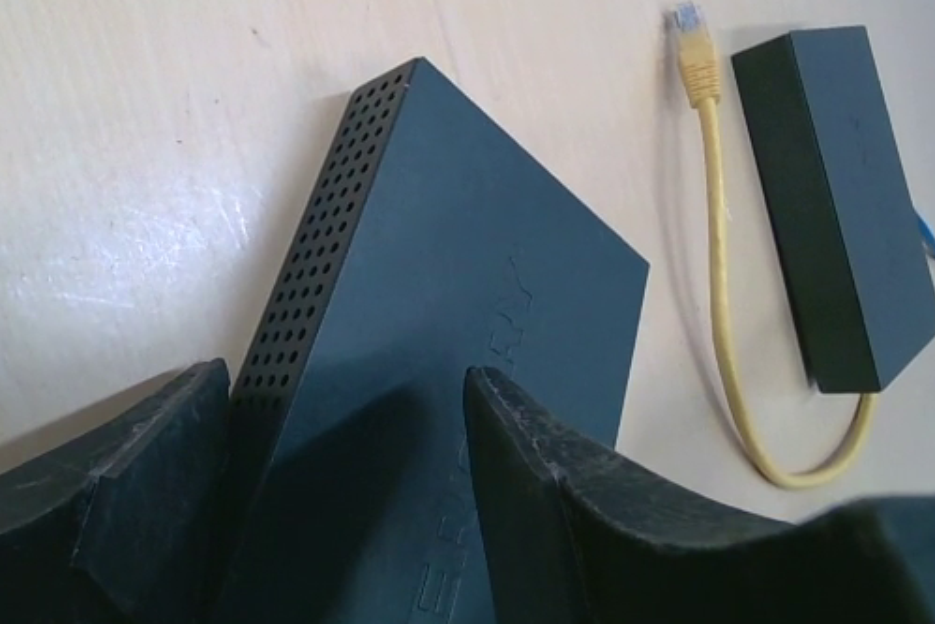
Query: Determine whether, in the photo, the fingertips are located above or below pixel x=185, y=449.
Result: above
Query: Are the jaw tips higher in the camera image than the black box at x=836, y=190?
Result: no
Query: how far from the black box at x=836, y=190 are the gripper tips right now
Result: 26.2 centimeters
